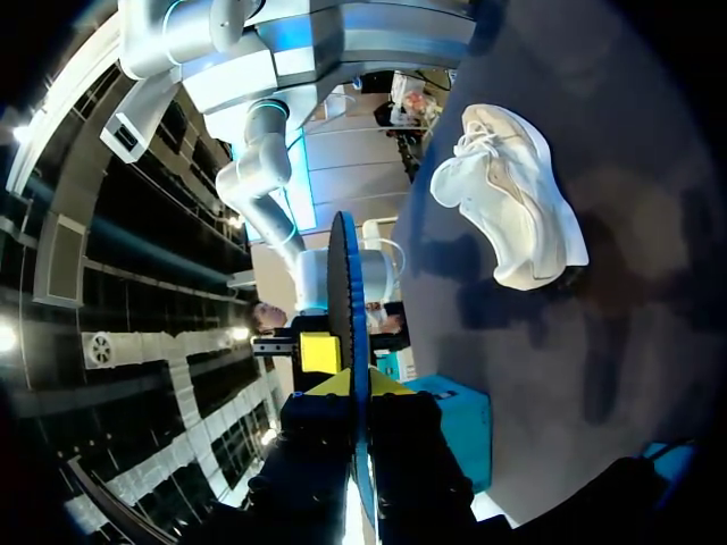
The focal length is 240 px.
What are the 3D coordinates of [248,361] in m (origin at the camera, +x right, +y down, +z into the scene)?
(-3.132, 2.311, 5.838)

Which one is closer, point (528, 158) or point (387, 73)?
point (528, 158)

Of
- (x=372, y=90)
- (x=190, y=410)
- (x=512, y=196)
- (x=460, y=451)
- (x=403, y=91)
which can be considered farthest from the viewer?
(x=190, y=410)

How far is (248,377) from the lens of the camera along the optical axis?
570.8cm

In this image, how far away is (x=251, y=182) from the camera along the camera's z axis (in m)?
0.48

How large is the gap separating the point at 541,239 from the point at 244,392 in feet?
22.23

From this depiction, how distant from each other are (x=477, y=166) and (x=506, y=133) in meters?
0.07

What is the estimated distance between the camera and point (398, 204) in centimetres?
244.2

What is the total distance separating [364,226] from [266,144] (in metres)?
1.68

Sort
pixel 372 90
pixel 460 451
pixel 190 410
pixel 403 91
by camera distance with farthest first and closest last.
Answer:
pixel 190 410 → pixel 372 90 → pixel 403 91 → pixel 460 451

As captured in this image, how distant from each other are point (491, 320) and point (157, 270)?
5.01 meters

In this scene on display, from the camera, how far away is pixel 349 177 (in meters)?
2.52

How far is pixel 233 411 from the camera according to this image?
15.314 feet

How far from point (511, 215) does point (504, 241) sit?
4.0cm

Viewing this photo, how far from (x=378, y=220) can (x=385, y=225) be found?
92 millimetres

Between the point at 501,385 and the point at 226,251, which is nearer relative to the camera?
the point at 501,385

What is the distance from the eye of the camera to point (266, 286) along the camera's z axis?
229.1 cm

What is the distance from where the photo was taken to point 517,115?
0.731ft

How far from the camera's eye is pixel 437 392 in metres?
0.57

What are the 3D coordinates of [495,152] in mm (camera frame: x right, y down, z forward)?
(151, -141, 213)

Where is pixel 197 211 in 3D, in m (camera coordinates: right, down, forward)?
(-3.713, -1.498, 4.355)

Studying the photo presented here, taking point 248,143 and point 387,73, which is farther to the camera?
point 387,73

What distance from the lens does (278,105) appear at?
1.729 feet
